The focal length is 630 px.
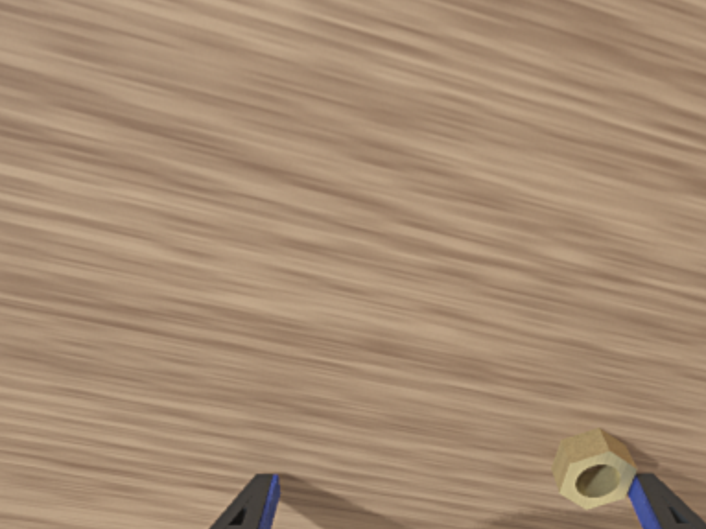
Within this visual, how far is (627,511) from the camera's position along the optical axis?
0.496 ft

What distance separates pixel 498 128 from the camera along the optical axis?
112 millimetres

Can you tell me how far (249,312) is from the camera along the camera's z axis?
0.130 meters

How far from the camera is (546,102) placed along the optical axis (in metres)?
0.110

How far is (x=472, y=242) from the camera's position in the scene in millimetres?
122

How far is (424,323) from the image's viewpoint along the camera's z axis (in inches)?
5.11

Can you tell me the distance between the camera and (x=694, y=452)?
0.142 meters
